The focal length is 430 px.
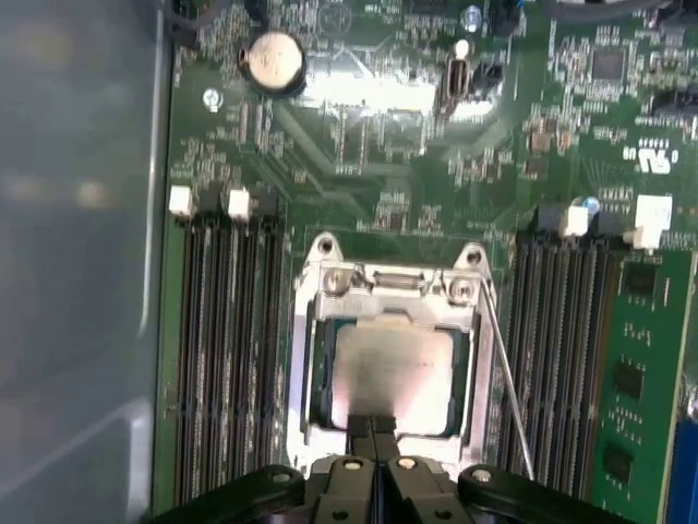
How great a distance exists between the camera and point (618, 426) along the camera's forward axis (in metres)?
0.148

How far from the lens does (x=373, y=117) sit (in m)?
0.162

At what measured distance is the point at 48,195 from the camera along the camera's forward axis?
107 mm

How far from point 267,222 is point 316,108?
4.8 centimetres

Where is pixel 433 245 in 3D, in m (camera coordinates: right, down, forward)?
(0.033, -0.008, 0.163)

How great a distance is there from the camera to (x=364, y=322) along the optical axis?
6.21 inches

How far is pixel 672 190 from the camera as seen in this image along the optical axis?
0.160 metres

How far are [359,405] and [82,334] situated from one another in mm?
94

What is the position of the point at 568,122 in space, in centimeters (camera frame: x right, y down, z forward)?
(8.3, -5.4, 16.0)

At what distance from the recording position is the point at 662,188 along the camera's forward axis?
0.160 metres

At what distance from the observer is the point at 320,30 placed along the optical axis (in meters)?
0.161

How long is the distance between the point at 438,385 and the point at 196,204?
0.109 metres

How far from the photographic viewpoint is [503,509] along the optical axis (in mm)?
101

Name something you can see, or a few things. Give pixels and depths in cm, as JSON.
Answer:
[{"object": "thin metal locking lever", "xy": [508, 383], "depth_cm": 16.3}, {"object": "silver cpu cover", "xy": [308, 360], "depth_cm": 16.3}]

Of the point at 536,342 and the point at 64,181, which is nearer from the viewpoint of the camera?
the point at 64,181

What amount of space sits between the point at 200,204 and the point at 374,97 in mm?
75

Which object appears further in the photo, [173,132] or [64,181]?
[173,132]

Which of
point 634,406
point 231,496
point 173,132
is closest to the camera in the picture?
point 231,496
